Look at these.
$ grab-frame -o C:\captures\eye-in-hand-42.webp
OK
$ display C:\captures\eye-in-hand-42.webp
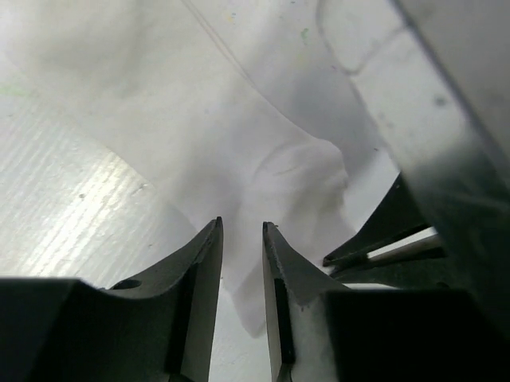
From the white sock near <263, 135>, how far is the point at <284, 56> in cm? about 5.4 centimetres
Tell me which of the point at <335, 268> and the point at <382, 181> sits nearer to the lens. the point at <335, 268>
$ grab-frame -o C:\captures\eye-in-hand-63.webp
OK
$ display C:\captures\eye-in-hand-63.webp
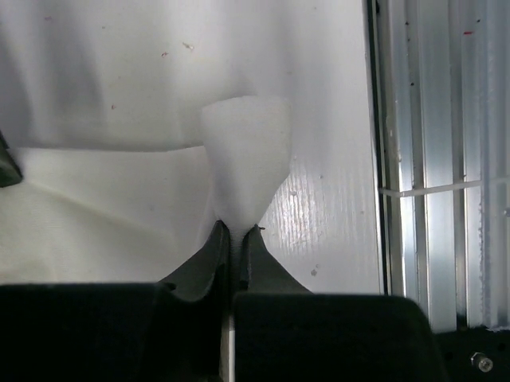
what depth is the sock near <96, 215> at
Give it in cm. about 18.7 centimetres
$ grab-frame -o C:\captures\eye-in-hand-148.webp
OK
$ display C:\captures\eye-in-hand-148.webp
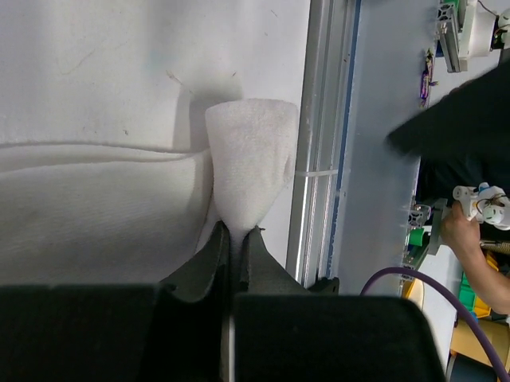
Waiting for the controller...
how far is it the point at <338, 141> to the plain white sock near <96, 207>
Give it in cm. about 22.5 centimetres
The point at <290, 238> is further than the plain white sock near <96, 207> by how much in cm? about 13.2 centimetres
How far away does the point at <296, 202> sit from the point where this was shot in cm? about 24.4 centimetres
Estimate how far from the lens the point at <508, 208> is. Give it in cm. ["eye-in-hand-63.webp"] about 21.0 centimetres
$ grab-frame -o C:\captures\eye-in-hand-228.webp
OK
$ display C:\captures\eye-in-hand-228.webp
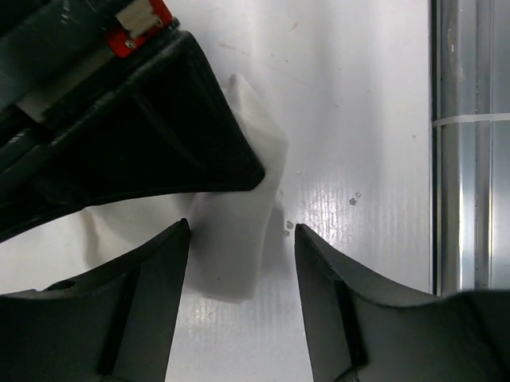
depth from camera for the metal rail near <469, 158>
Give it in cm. about 17.7 centimetres
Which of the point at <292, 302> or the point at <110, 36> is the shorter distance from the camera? the point at <110, 36>
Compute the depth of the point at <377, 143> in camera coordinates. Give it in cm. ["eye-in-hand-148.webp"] about 39.1 centimetres
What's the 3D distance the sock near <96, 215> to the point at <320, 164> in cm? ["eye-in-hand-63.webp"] about 14.1 centimetres
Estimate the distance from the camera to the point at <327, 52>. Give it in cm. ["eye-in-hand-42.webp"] about 21.1 centimetres
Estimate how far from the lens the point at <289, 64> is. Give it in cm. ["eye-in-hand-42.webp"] about 20.5 centimetres
